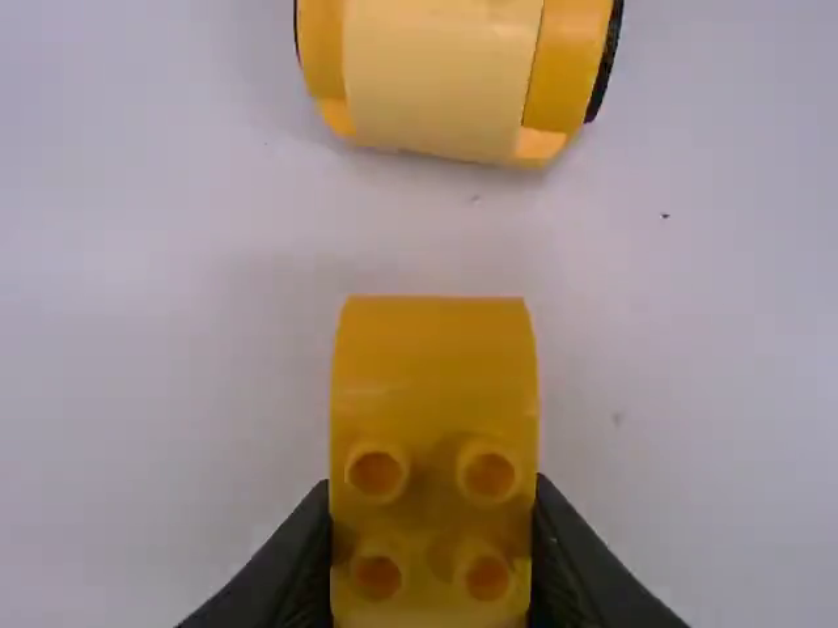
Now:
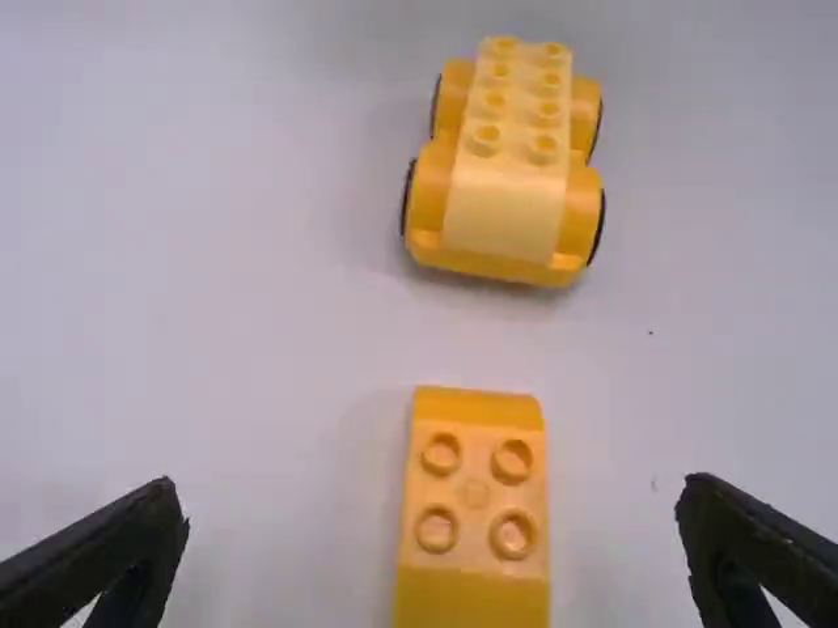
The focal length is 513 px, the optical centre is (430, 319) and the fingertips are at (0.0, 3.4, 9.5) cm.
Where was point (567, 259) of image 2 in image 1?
[545, 139]
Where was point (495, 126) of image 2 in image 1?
out of view
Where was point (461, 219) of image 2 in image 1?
[368, 87]
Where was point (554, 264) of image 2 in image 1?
[525, 151]
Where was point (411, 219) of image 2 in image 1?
[306, 79]
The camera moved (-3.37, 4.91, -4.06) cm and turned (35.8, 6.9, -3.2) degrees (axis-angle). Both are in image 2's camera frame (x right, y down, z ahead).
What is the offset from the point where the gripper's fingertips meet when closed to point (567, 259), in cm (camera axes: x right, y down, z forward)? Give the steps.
Match in image 1: (545, 139)
Lens distortion: small
Without the rotation = (545, 139) rotated by (-35.8, -6.9, 3.2) degrees = (479, 476)
Disparity in y = 476 - 259 = 217 px
Pixels from centre = 476 - 319 = 157 px
Depth = (focal length * move down - pixels from centre * move ahead) / disparity = (513 * 4.91 - 157 * (-4.06)) / 217 = (2518.83 - (-637.42)) / 217 = 3156.25 / 217 = 14.5 cm
Right of the camera = (x - centre x) * depth / focal length = (567 - 430) * 14.5 / 513 = 3.9 cm
Down from the camera = (y - centre y) * depth / focal length = (259 - 319) * 14.5 / 513 = -1.7 cm
Offset = (right, down, depth) - fingertips = (3.9, -1.7, 14.5) - (0.0, 3.4, 9.5) = (3.9, -5.1, 5.0) cm
If I closed now, would that point be between the fingertips? no
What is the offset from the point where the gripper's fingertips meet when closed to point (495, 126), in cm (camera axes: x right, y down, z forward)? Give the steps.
Match in image 1: out of view, so can't triangulate
Depth by eye ≈ 15.2 cm
Right of the camera = (x - centre x) * depth / focal length = (495 - 430) * 15.2 / 513 = 1.9 cm
Down from the camera = (y - centre y) * depth / focal length = (126 - 319) * 15.2 / 513 = -5.7 cm
Offset = (right, down, depth) - fingertips = (1.9, -5.7, 15.2) - (0.0, 3.4, 9.5) = (1.9, -9.1, 5.7) cm
If I closed now, would that point be between the fingertips? no
